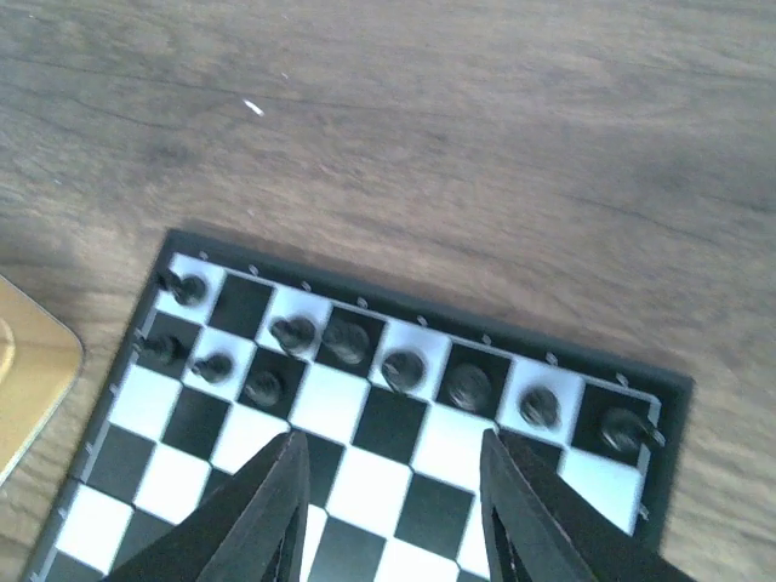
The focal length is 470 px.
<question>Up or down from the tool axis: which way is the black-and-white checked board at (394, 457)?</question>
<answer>To aim directly at the black-and-white checked board at (394, 457), the end effector must shift, in its own frame, down.</answer>
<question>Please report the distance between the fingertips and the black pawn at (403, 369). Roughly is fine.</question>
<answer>Distance from the claw tips to the black pawn at (403, 369) is estimated at 0.13 m.</answer>
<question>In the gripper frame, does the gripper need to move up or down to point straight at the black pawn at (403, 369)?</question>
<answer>In gripper coordinates, the vertical direction toward the black pawn at (403, 369) is down.</answer>
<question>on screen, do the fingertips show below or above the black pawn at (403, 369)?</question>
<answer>The fingertips appear below the black pawn at (403, 369) in the frame.</answer>
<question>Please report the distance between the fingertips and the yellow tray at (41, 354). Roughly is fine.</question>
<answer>Distance from the claw tips to the yellow tray at (41, 354) is estimated at 0.24 m.</answer>
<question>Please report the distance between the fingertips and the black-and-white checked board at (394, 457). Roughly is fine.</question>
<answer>Distance from the claw tips to the black-and-white checked board at (394, 457) is estimated at 0.13 m.</answer>
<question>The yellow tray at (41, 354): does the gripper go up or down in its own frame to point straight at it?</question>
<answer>To aim directly at the yellow tray at (41, 354), the end effector must shift, in its own frame, down.</answer>
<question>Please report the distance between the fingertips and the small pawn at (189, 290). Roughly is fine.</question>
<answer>Distance from the claw tips to the small pawn at (189, 290) is estimated at 0.19 m.</answer>
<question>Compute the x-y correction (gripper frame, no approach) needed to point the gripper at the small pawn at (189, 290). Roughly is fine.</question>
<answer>In the gripper's frame, pointing the fingers straight at the small pawn at (189, 290) calls for a shift of 0.11 m to the left and 0.03 m down.</answer>
